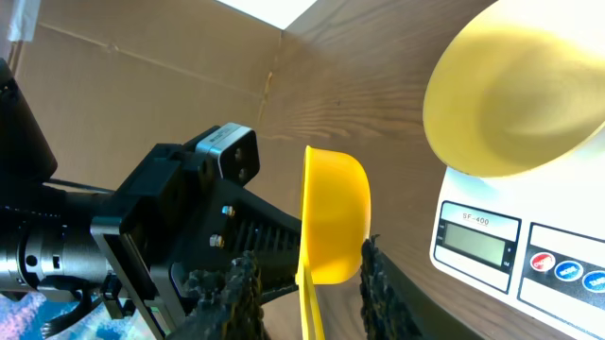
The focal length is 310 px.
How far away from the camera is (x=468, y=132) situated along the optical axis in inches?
9.01

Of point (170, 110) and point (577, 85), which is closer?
point (577, 85)

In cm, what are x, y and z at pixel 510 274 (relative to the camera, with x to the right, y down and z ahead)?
(15.1, 7.6, 21.7)

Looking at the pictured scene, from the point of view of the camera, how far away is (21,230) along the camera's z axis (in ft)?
0.482

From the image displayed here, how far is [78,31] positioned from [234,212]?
87.2cm

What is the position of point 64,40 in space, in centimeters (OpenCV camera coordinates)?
(-58.0, -31.8, 75.0)

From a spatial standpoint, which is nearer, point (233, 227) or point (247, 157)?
point (233, 227)

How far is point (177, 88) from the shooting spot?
33.36 inches

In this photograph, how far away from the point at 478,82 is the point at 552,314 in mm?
164

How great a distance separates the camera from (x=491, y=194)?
0.237m

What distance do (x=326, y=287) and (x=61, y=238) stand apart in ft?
1.179

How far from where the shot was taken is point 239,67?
0.908 meters

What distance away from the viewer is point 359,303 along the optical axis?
37.0 cm

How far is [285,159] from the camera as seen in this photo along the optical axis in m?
0.686

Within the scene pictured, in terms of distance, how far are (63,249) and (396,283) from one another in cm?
15.4

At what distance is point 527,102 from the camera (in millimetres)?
211

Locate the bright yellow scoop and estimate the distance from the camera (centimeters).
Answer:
[333,217], 11.5 centimeters

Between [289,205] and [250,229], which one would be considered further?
[289,205]
